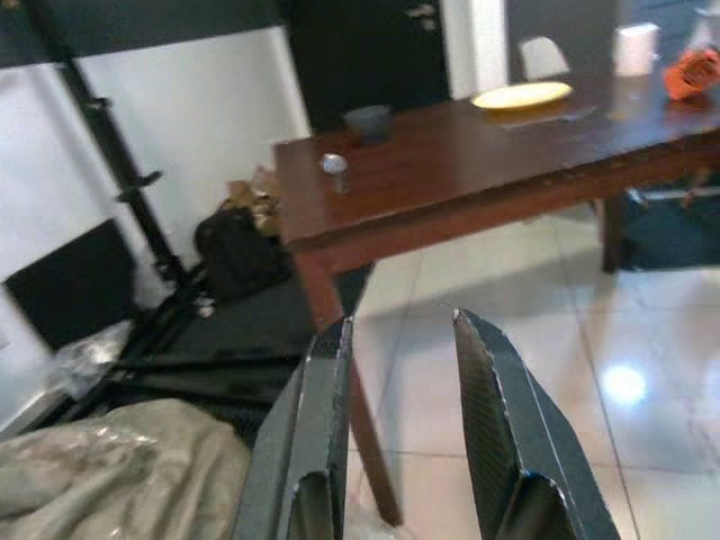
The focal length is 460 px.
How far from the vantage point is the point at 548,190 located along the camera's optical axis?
1.924 feet

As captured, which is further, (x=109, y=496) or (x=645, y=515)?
(x=645, y=515)

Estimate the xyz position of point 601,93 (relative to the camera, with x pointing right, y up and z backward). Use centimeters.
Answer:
(46.8, 34.3, -88.4)

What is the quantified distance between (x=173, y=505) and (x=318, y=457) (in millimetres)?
641

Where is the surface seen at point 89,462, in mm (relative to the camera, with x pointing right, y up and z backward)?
(-391, -278, -649)

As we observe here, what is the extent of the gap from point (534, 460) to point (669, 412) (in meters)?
1.12

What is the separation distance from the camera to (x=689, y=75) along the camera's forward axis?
751mm

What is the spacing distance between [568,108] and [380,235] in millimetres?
506

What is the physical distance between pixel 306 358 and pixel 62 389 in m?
1.33

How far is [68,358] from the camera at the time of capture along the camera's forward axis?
3.919 feet

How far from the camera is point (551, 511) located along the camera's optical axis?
66 millimetres

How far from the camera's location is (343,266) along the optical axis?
23.37 inches

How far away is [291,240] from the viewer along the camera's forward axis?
0.56m

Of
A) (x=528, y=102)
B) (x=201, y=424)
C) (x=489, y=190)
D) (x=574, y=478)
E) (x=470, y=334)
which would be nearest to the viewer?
(x=574, y=478)

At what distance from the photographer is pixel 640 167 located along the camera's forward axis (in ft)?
1.95

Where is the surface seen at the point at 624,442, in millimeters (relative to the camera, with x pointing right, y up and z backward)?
(538, -355, -924)

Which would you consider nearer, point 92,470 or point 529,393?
point 529,393

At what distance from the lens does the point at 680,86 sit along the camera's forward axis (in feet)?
2.49

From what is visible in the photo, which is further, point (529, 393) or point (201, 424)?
point (201, 424)

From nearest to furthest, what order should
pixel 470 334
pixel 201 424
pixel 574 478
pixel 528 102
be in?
pixel 574 478
pixel 470 334
pixel 201 424
pixel 528 102

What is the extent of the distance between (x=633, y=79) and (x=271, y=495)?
111.3cm

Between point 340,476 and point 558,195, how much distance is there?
0.59m

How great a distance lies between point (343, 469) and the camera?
0.08m
